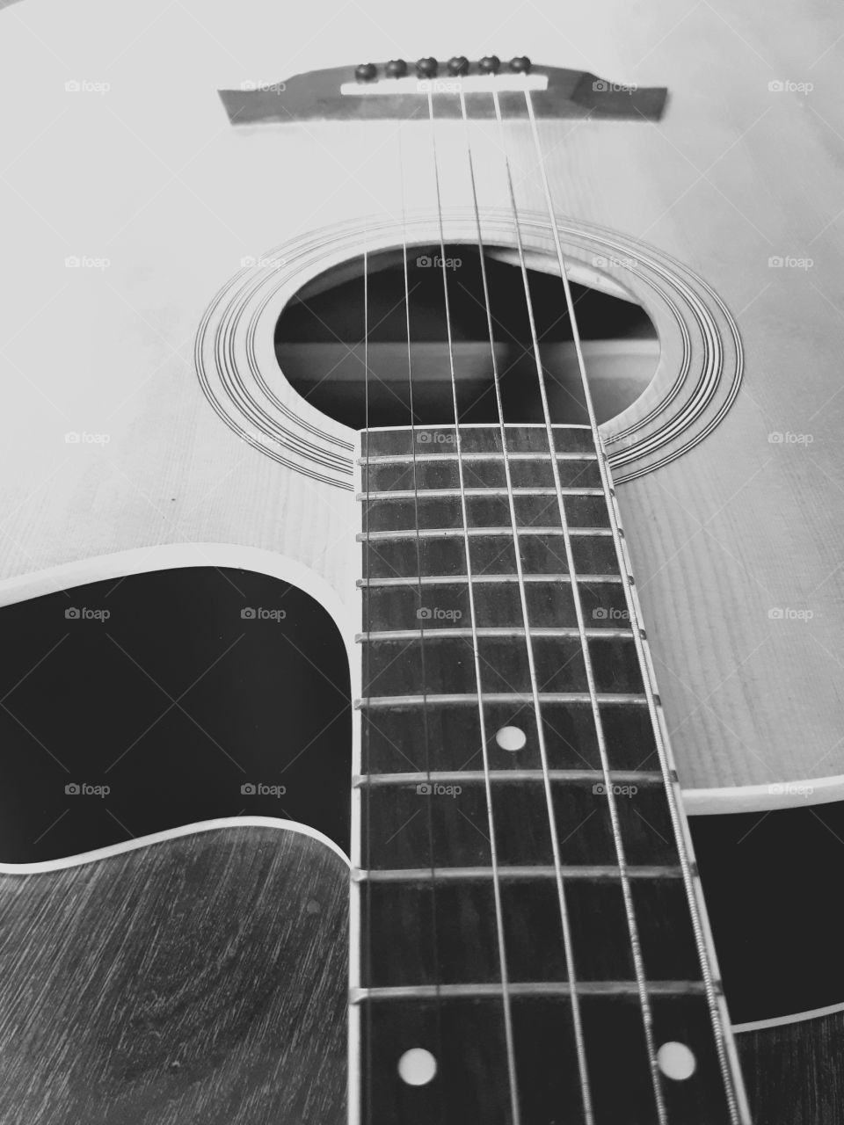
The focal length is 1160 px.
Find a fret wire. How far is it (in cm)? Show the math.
Position in the image: (534, 988)
Edges: (354, 995), (702, 988)
Size in pixels = √((702 - 354)² + (995 - 988)²) = 348 px
Real size ≈ 5.7 cm
Distance from the camera = focal length · real size / size in pixels = 1160 · 5.7 / 348 = 19.0 cm
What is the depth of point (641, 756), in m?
0.222
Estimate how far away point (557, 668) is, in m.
0.237
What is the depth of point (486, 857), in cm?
20.7
